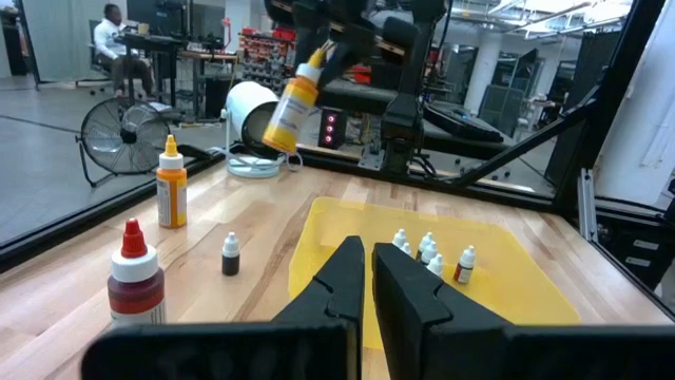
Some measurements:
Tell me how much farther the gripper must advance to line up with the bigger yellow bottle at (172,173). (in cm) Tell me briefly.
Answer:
31.7 cm or so.
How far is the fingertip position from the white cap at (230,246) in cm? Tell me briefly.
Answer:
roughly 30.1 cm
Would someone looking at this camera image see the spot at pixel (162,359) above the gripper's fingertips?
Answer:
No.
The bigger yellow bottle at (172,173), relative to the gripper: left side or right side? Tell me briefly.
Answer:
The bigger yellow bottle at (172,173)? left.
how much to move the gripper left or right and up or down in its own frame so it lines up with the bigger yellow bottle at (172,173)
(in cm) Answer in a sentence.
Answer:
It's 22.5 cm to the left and 6.9 cm down in the gripper's frame.
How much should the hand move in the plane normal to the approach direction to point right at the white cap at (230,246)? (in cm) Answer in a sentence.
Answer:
Move the gripper 13.3 cm to the left and 12.9 cm down.
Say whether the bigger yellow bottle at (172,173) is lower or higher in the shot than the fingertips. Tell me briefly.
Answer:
In the shot, the bigger yellow bottle at (172,173) appears higher than the fingertips.
